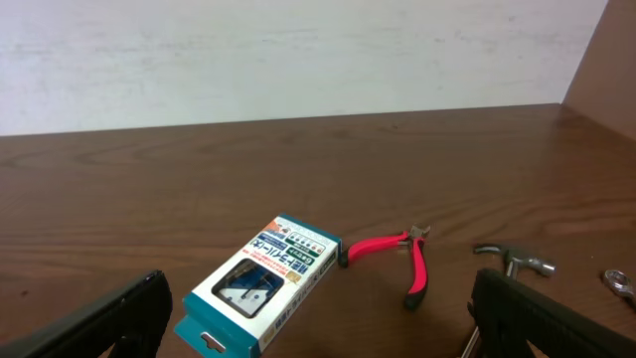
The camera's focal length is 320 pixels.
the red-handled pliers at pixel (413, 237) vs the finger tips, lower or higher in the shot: higher
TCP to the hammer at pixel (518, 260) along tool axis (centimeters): 17.3
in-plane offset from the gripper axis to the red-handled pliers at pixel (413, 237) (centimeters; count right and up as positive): 10.1, -12.3
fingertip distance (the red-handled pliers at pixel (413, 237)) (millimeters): 261
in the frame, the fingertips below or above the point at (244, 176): below
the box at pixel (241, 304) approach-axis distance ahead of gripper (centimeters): 12.4
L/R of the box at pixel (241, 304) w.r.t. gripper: left
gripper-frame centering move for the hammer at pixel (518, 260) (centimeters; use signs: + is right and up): 19.1, -12.6
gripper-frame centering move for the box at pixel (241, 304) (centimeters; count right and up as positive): -6.1, -13.3
